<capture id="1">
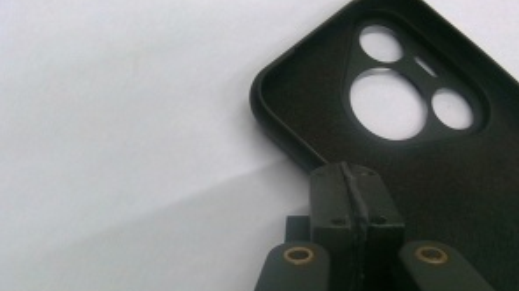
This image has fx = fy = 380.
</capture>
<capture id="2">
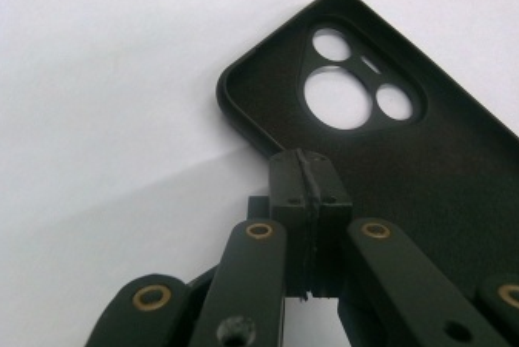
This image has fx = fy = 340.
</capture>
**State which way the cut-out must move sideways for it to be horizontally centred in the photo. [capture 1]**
left

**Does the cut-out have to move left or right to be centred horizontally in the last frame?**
left

